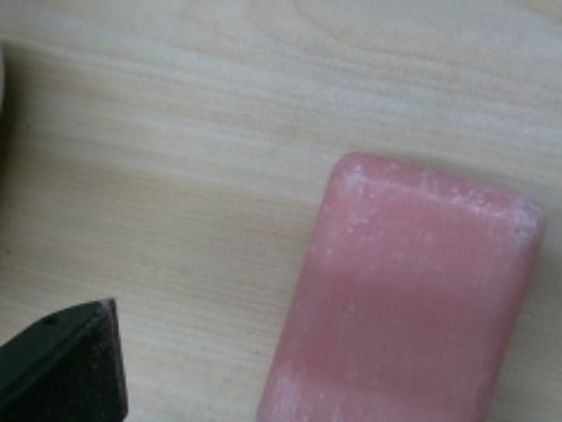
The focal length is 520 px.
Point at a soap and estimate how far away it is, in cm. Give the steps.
Position in the image: (420, 261)
Edge pixels: (296, 294), (502, 357)
Size in pixels = √((502 − 296)² + (357 − 294)²) = 215 px
Actual size ≈ 5.0 cm
Depth = focal length × actual size / size in pixels = 520 × 5.0 / 215 = 12.1 cm
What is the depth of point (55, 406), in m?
0.070
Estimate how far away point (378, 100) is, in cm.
15.1
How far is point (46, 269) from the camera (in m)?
0.169
